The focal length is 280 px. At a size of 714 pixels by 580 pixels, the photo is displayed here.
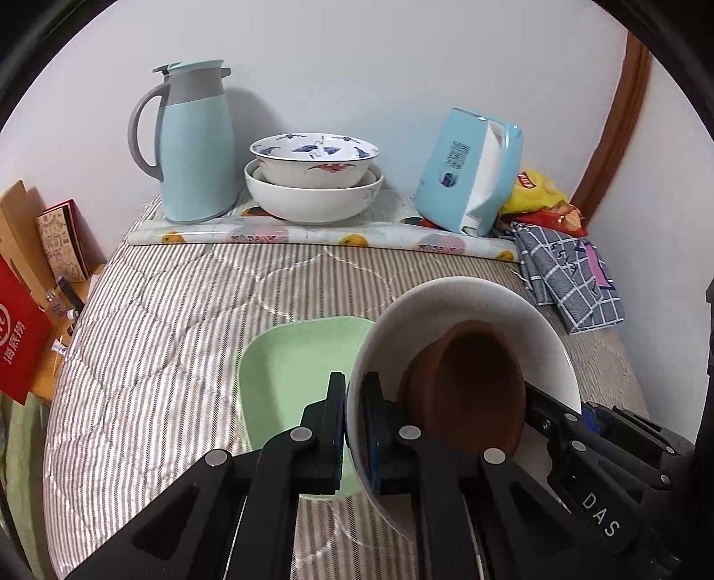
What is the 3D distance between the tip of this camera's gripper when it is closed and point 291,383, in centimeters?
10.5

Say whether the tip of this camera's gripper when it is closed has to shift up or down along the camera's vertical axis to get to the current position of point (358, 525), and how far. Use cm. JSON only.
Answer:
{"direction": "down", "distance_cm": 13.3}

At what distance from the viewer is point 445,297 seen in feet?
0.402

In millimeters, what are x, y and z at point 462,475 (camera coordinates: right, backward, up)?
(31, -63, -47)

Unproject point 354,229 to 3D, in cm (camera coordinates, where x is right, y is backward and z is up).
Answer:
(0.2, -35.4, 10.8)

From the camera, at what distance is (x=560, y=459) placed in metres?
0.074

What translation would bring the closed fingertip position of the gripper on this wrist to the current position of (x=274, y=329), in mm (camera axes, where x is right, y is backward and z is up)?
(-64, -89, 18)

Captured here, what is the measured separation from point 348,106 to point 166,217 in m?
0.355

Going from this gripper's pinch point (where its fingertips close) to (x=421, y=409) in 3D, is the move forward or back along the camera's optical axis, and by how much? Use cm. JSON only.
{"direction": "back", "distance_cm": 3.3}

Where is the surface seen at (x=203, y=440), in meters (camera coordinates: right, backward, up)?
(-0.126, -0.188, -0.110)

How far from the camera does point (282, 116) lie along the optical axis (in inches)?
14.46

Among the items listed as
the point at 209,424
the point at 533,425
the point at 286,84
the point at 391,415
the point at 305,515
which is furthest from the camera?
the point at 286,84

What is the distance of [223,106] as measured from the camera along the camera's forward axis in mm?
265

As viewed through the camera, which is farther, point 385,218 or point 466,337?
point 385,218

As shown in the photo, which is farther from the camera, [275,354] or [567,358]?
[275,354]

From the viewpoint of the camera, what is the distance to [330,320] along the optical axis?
23.9 cm

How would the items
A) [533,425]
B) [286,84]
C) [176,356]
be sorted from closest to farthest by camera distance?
1. [533,425]
2. [176,356]
3. [286,84]

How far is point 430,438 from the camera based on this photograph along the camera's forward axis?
2.94 inches

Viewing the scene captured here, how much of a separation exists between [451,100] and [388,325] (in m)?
0.494

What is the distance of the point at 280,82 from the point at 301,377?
1.459 feet

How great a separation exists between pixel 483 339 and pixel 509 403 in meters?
0.037

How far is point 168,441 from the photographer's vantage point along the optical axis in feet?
0.582

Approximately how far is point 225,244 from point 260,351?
0.640 ft

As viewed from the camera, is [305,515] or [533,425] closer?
[533,425]

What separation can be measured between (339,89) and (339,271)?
319mm

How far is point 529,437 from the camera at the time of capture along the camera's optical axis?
119 mm

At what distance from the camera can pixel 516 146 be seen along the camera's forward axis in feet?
0.856
